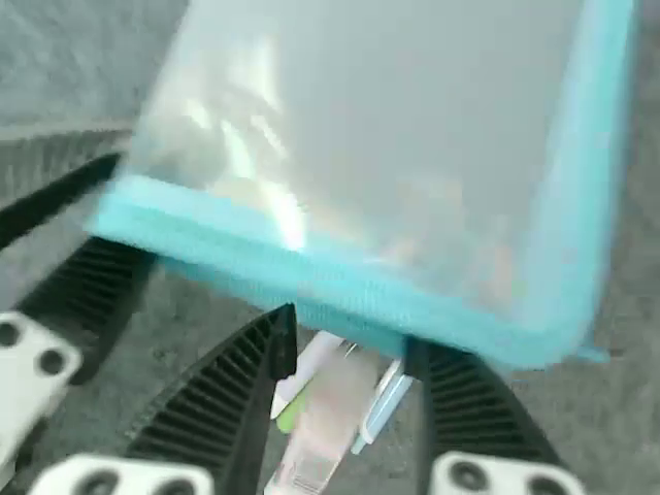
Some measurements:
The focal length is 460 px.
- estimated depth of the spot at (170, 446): 8.1 cm
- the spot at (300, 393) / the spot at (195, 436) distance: 15.2 cm
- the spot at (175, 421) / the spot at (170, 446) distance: 0.6 cm
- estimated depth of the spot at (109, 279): 11.9 cm
